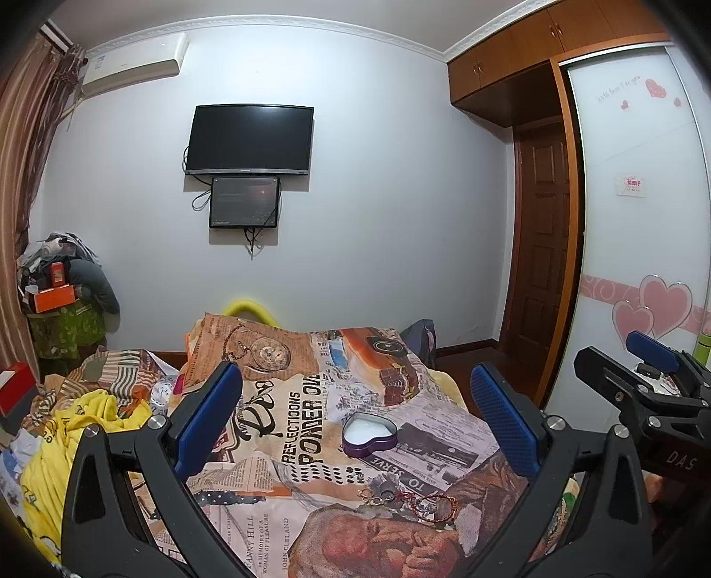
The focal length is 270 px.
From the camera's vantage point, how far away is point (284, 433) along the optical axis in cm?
45.3

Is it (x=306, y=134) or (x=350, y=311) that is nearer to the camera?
(x=306, y=134)

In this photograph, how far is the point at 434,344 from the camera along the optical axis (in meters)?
1.72

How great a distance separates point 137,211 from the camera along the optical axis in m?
1.20

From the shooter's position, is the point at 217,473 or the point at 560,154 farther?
the point at 560,154

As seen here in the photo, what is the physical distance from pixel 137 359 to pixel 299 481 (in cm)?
96.7

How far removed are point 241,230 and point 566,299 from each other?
176.6 centimetres

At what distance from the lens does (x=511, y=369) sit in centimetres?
186.7

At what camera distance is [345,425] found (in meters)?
0.46

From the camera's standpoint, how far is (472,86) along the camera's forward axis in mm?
1445

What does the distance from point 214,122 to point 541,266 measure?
2457 millimetres

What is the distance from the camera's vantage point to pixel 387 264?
5.919 feet

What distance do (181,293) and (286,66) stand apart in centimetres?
159.0

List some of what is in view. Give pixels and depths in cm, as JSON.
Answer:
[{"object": "newspaper-print blanket", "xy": [293, 427], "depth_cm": 47.6}]

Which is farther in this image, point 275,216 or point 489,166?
point 489,166

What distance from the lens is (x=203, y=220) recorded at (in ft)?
4.51

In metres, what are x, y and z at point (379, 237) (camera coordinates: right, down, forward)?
(0.149, -0.320, 1.749)

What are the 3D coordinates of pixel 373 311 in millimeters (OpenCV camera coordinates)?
(110, 167, 1839)
